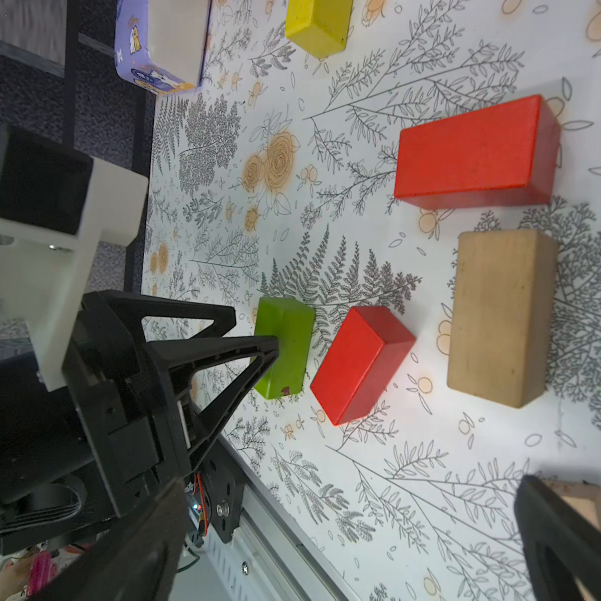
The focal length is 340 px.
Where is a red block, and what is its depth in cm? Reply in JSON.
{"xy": [474, 159], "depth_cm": 13.0}
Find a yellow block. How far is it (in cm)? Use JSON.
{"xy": [317, 19], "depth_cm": 20.6}
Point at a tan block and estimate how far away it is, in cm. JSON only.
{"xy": [507, 261], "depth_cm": 12.1}
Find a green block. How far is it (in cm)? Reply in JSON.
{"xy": [287, 318], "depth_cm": 22.1}
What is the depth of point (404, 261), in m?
0.187
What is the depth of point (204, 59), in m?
0.376
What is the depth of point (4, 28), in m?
0.398
